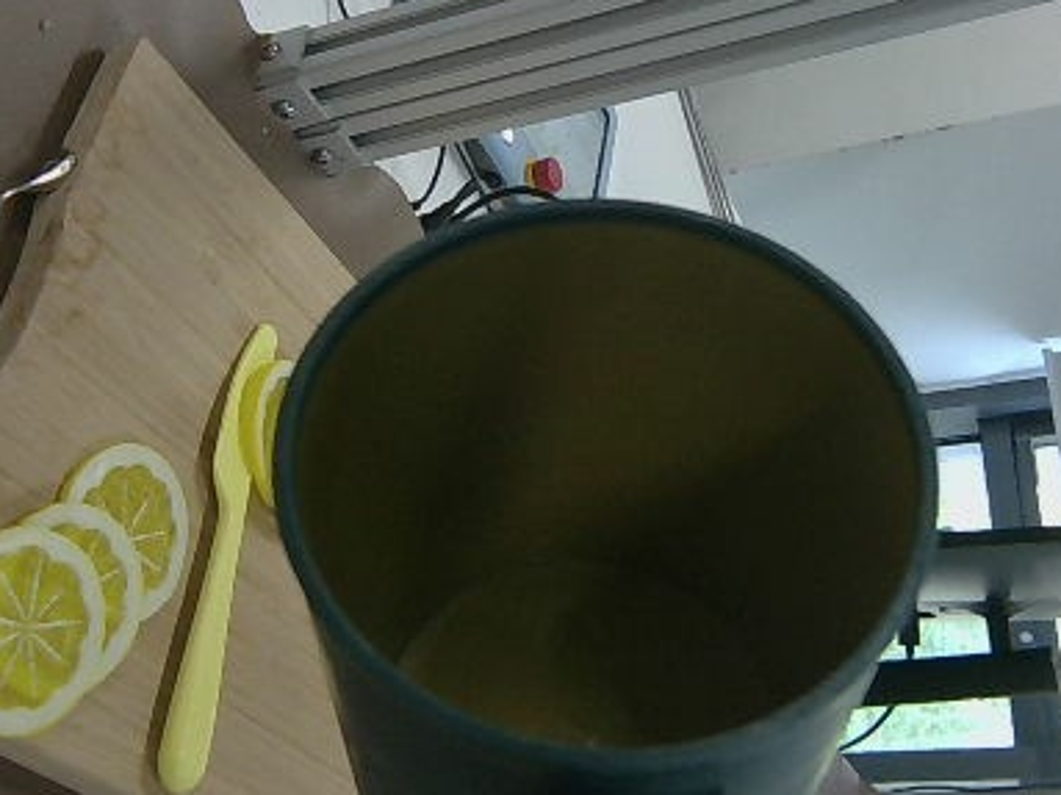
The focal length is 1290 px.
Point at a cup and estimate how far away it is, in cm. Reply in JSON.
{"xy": [599, 682], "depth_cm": 20.8}
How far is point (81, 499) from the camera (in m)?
0.404
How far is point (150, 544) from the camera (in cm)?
42.9
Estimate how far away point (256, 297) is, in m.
0.514
